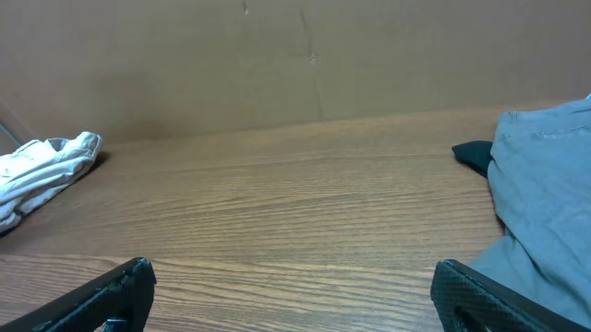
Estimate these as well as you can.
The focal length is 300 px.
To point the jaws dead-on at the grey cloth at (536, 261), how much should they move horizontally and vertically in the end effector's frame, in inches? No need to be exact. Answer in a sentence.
It's 8 in right and 4 in down in the gripper's frame.
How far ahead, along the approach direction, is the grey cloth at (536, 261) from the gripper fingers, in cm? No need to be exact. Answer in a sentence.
The approach depth from the fingertips to the grey cloth at (536, 261) is about 12 cm.
